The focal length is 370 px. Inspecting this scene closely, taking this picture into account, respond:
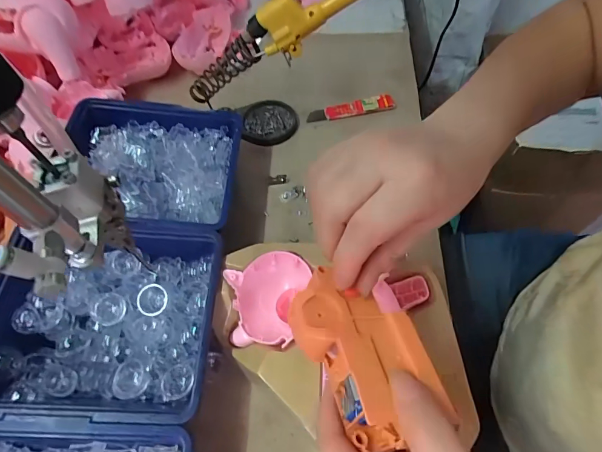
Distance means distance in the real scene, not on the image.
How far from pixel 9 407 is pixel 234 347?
146mm

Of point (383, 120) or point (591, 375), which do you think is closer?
point (591, 375)

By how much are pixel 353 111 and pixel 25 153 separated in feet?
1.118

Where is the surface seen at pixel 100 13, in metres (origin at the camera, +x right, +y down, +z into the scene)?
(-0.245, -0.260, 0.454)

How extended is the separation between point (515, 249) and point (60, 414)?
461mm

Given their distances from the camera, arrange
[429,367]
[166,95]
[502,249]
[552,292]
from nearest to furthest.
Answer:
[429,367], [552,292], [502,249], [166,95]

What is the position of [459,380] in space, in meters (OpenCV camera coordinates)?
(0.114, 0.111, 0.267)

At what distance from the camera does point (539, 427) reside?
0.286 meters

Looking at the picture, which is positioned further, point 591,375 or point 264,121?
point 264,121

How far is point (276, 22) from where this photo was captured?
1.128 feet

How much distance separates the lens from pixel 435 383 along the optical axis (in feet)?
0.563

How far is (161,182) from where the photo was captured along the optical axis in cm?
36.2

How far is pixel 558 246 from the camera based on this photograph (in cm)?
42.9

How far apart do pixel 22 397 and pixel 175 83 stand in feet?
1.280

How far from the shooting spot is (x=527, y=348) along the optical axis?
0.310m

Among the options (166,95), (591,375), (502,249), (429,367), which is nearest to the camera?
(429,367)

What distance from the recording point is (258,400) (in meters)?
0.298

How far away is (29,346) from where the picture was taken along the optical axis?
0.918ft

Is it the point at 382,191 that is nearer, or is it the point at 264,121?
the point at 382,191

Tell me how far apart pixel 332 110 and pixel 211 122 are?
149 millimetres

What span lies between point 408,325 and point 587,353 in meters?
0.162

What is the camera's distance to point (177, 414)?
9.52 inches

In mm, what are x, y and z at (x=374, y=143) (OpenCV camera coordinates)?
(39, -44, 196)
